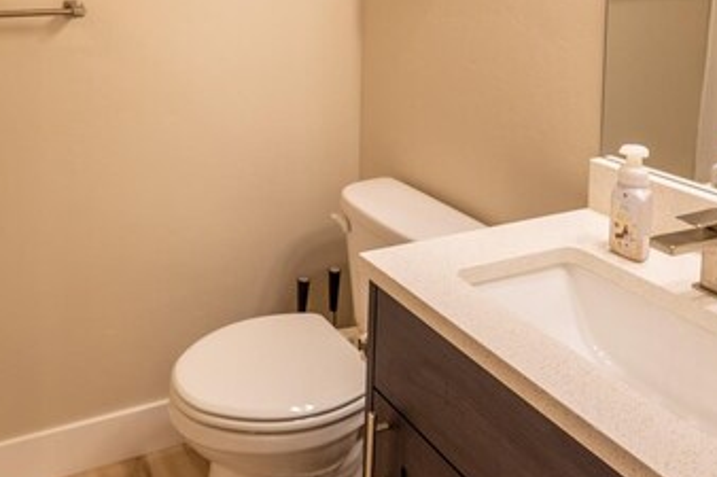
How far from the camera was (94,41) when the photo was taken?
193 cm

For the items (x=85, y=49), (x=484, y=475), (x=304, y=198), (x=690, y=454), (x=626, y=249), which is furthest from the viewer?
(x=304, y=198)

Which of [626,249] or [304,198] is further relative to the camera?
[304,198]

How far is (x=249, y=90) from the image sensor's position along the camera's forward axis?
2.14 m

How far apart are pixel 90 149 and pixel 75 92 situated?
0.45 ft

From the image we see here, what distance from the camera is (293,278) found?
2.36 meters

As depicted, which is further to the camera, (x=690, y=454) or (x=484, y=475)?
(x=484, y=475)

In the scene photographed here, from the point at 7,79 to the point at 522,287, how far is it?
4.03ft

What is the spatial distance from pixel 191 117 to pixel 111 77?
22 centimetres

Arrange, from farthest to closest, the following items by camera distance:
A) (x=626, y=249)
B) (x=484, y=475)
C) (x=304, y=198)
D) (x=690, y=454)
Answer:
(x=304, y=198) → (x=626, y=249) → (x=484, y=475) → (x=690, y=454)

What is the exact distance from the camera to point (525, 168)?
1736 mm

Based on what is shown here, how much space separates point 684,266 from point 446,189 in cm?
75

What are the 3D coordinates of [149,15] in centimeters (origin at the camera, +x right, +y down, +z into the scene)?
(-49, -52, 197)

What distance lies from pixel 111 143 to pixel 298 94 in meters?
0.49

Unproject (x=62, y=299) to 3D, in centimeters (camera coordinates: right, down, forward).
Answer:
(-71, 15, 207)

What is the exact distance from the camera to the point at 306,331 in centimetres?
191

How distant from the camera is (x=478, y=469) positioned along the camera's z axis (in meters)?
1.07

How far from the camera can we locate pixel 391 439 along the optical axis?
127cm

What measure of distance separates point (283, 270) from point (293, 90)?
1.60 ft

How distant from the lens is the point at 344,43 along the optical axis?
7.33 feet

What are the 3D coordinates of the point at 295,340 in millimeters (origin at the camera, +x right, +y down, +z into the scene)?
(-134, 215, 1866)

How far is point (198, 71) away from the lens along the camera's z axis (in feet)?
6.77

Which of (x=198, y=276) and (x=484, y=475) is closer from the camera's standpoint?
(x=484, y=475)
